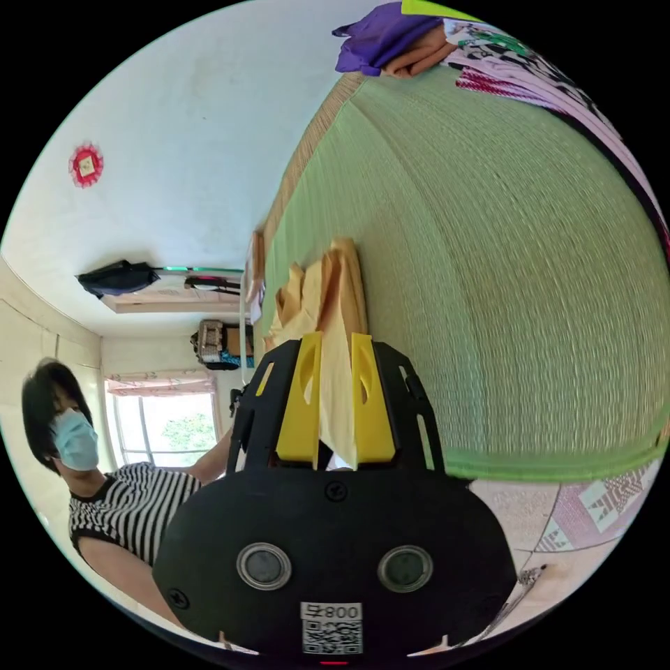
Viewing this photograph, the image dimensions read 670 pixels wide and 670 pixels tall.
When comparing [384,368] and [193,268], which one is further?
[193,268]

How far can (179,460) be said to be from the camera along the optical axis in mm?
2206

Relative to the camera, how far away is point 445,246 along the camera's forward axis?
15.4 centimetres

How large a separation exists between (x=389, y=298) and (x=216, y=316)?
246.3 cm

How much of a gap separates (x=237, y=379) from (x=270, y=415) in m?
3.149

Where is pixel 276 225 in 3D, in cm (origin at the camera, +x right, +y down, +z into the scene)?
(-27.1, -49.8, 74.5)

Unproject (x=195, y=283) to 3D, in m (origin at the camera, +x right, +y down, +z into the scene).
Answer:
(-1.091, -0.433, 1.225)

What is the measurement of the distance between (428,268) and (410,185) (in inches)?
4.41

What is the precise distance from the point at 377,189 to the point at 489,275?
206mm

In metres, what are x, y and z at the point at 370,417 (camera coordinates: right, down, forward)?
(0.012, 0.030, 0.072)

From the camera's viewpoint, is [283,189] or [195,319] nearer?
[283,189]

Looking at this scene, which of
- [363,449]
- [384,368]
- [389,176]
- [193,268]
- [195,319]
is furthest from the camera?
[195,319]

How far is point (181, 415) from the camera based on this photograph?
2.342 meters

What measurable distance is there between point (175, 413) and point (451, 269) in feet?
11.776

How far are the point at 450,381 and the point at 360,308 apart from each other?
13.1cm

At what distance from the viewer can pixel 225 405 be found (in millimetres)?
2628

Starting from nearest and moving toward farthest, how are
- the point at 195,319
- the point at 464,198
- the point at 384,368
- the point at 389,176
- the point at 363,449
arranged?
the point at 363,449 < the point at 384,368 < the point at 464,198 < the point at 389,176 < the point at 195,319

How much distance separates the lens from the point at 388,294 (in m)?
0.223

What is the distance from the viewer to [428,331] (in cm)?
17.5

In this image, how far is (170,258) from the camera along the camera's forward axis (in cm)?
99.1

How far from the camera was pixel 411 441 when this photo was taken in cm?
6.3

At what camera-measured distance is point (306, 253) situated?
0.457 meters

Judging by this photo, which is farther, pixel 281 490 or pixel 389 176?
pixel 389 176
